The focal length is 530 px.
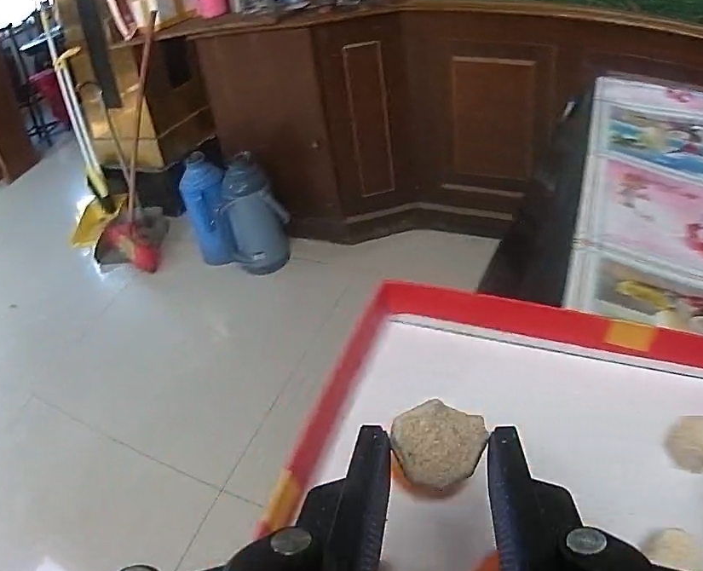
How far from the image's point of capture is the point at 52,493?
44.52 inches

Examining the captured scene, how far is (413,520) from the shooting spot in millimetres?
204

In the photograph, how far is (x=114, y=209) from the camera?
6.624 feet

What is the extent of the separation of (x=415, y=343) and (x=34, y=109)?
3963mm

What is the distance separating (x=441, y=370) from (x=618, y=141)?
338mm

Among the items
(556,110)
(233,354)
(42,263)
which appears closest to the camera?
(556,110)

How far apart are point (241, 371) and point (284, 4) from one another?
41.40 inches

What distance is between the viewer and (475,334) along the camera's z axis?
0.278 m

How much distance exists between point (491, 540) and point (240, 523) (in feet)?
3.196

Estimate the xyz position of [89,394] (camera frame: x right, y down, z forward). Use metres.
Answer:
(-0.780, 0.303, 1.383)

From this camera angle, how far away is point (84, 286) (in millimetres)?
1794

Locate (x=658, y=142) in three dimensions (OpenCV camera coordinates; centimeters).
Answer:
(30.4, -14.9, 45.2)

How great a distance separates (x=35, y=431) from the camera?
1.297 m

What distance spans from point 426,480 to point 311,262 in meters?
1.560

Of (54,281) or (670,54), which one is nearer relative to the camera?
(670,54)

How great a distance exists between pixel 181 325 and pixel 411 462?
1518 mm

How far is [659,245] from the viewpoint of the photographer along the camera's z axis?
1.099 ft

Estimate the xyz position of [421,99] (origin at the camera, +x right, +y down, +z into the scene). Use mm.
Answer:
(187, -534, 1432)

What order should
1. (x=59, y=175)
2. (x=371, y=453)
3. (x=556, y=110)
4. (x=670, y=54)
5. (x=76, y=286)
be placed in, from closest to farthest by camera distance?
(x=371, y=453) → (x=670, y=54) → (x=556, y=110) → (x=76, y=286) → (x=59, y=175)

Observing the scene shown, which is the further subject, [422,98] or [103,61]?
[103,61]

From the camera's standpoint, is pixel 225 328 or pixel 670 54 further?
pixel 225 328

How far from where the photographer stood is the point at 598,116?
0.498 meters

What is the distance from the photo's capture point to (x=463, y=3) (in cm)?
119.3
